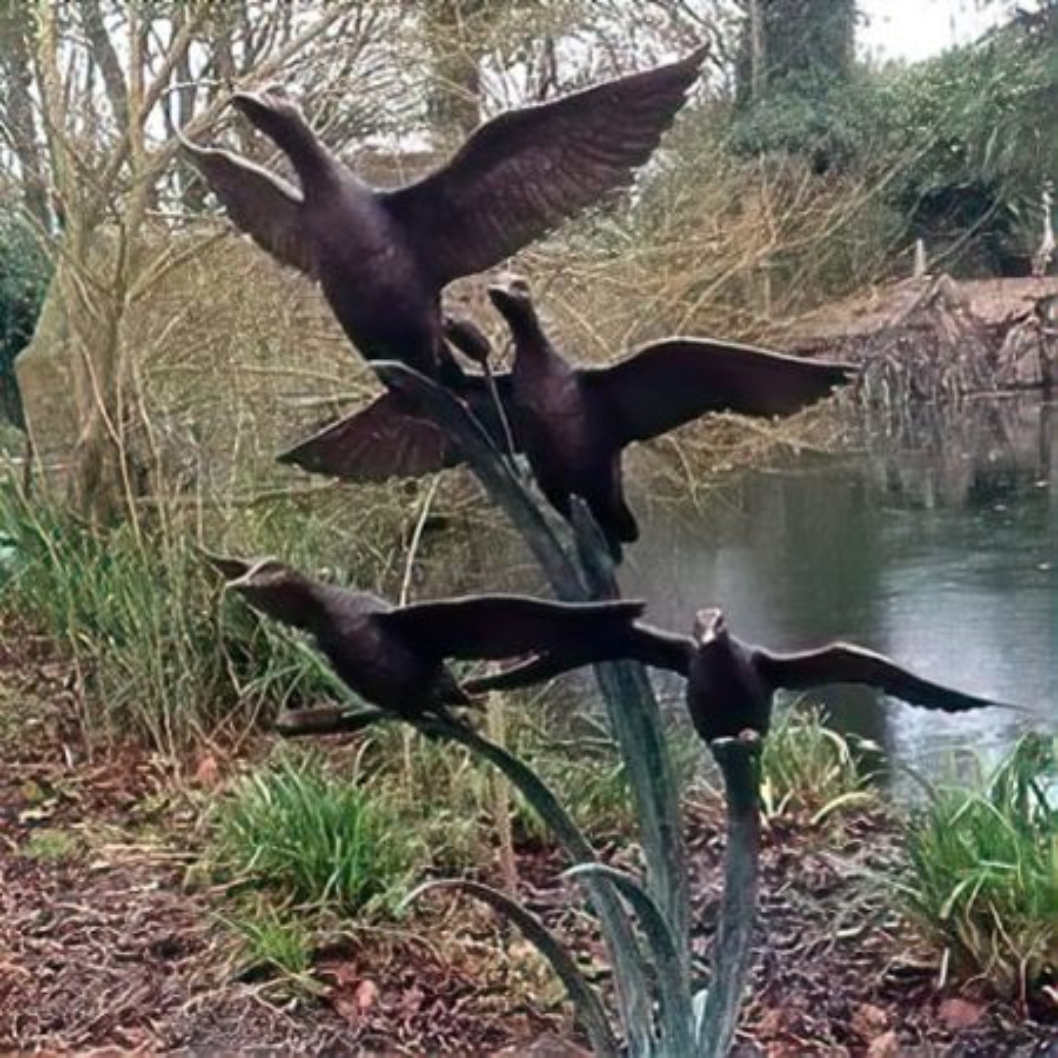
### Does the flying duck figure located at (581,412) lie beyond 3 m of the camera?
no

### depth from camera for the tall grass located at (316,838)
(in metres) Just the number.
3.98

### Give the 3D distance separating the flying duck figure located at (581,412) and the point at (913,81). (in metres) Just the number.
2.03

### Is the point at (913,81) nearer to the camera than the point at (506,624), or the other way round?
point at (506,624)

